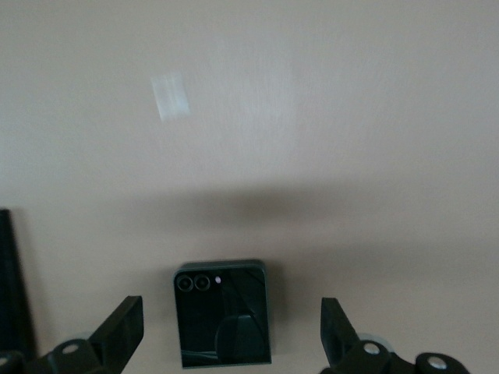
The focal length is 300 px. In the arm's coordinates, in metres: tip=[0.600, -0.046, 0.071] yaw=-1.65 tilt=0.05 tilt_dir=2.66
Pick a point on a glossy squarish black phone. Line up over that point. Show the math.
Glossy squarish black phone: pixel (223, 312)
Spot straight below the gripper: (239, 262)
Gap right in the image ~ -0.013 m
Gap up in the image ~ -0.035 m
Image right, in the arm's axes = (cos(yaw), sin(yaw)) = (cos(-1.65), sin(-1.65)) = (-0.079, -0.997)
Image up, in the arm's axes = (-sin(yaw), cos(yaw)) = (0.997, -0.079)
Move = gap right * image right + gap up * image up = -0.013 * (-0.079, -0.997) + (-0.035) * (0.997, -0.079) = (-0.034, 0.016) m
Goal = tip + move = (0.600, -0.046) + (-0.034, 0.016) = (0.566, -0.030) m
Distance to move = sqrt((-0.034)**2 + 0.016**2) = 0.038 m
Already lined up (within 0.02 m)? 0.038 >= 0.02, so no
